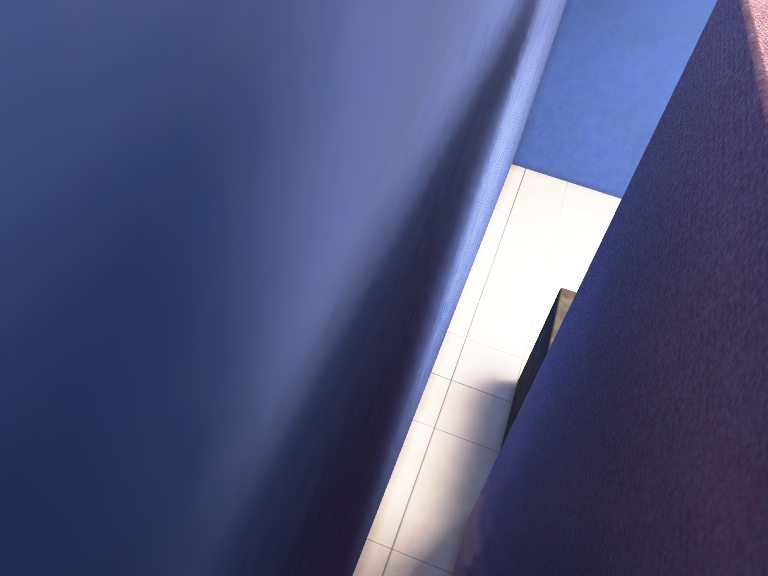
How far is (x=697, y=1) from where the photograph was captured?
379.3 cm

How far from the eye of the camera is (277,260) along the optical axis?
0.328 meters

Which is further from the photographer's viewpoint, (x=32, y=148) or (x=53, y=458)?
(x=53, y=458)

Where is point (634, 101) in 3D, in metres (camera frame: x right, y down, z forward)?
(1.554, -1.157, 4.234)

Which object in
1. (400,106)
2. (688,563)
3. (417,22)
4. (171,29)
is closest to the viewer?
(171,29)

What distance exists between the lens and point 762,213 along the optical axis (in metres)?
0.702

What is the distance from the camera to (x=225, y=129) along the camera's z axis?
225 millimetres

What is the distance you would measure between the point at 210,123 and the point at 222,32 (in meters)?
0.028

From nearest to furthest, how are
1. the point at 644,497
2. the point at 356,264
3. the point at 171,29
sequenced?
the point at 171,29, the point at 356,264, the point at 644,497

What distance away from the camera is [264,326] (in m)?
0.344

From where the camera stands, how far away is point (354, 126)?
1.247ft

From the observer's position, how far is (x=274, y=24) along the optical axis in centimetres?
23.4

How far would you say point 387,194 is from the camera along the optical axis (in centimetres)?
54.9

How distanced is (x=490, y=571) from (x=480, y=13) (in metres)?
1.362

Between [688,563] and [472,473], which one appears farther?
[472,473]

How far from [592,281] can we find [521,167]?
323.1 centimetres

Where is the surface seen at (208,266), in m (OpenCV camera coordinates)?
(-0.064, -0.008, 0.250)

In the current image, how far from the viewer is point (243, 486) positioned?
41.6 centimetres

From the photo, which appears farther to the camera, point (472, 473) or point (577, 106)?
point (577, 106)

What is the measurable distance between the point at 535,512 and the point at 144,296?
1.277 metres

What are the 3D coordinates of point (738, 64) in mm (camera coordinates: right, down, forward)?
(523, -330, 1007)

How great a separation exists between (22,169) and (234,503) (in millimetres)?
310

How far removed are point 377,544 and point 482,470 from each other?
574 mm
